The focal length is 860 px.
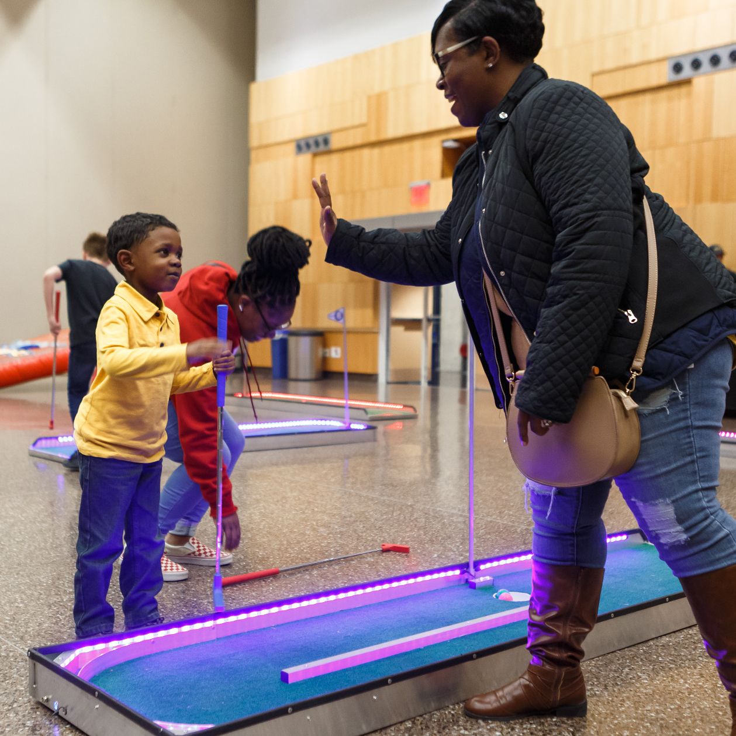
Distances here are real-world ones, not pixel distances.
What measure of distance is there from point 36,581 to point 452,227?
197 cm

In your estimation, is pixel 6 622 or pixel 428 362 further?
pixel 428 362

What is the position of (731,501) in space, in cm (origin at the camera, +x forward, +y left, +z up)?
(445, -188, -69)

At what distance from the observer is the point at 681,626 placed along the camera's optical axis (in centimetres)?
268

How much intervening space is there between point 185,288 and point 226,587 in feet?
3.47

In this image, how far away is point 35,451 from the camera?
586 cm

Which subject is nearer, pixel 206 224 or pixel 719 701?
pixel 719 701

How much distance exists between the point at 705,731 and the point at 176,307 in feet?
6.52

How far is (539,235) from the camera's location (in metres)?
1.72

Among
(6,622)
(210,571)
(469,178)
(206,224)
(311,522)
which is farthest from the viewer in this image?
(206,224)

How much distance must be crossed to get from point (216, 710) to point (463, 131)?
1151 cm

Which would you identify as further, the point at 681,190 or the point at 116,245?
the point at 681,190

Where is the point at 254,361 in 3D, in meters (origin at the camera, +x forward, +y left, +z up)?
(15.93, 2.10, 0.12)

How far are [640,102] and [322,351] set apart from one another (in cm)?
662

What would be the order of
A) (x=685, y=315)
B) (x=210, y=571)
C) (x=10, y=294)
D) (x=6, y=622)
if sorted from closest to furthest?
(x=685, y=315)
(x=6, y=622)
(x=210, y=571)
(x=10, y=294)

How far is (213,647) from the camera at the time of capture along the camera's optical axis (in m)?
2.31

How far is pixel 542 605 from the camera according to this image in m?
1.97

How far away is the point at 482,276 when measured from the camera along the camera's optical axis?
1914 mm

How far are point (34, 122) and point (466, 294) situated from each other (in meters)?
13.5

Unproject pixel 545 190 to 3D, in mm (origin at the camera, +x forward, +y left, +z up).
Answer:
(1672, -344, 345)

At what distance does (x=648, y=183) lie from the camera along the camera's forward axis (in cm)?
1033

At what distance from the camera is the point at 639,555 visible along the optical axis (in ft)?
11.0

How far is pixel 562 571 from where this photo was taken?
1.94 metres
